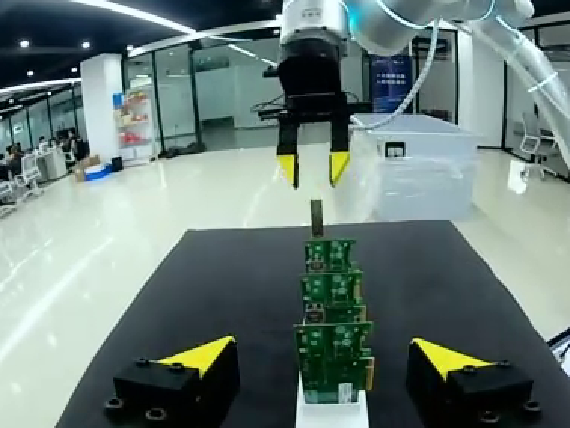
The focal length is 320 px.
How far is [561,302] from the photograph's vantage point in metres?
1.330

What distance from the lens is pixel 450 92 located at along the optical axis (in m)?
4.792

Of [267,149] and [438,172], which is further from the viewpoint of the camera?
[267,149]

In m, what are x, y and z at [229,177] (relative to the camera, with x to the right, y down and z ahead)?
(-0.742, -0.493, 4.201)

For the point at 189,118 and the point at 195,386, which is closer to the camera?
the point at 195,386

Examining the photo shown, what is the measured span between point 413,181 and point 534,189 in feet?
7.913

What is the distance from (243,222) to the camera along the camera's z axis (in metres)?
2.804

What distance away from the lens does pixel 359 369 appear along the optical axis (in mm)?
262

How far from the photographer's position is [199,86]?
5208 mm

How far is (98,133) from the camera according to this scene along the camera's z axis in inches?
207.21

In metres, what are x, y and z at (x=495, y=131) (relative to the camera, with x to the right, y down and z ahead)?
(3.698, -1.534, 4.640)

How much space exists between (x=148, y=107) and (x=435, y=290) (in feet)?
18.842

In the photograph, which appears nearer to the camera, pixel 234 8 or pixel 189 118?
pixel 234 8

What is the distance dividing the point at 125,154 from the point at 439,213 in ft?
17.478

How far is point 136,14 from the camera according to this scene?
3232mm

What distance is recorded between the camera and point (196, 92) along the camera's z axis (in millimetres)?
5242

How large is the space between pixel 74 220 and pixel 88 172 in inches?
88.02
